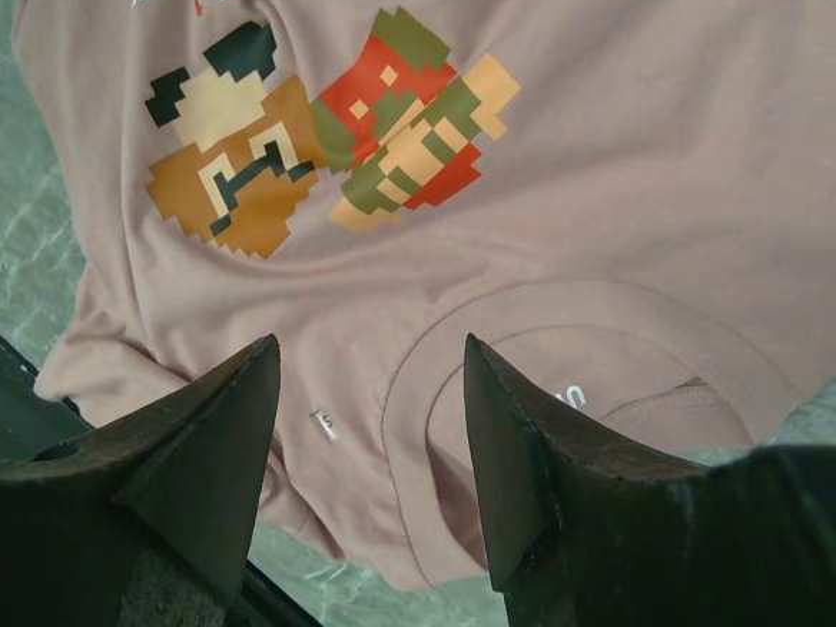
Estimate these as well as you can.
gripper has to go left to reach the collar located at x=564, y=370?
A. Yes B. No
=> B
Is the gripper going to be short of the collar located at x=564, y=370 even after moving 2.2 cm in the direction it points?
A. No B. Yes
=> B
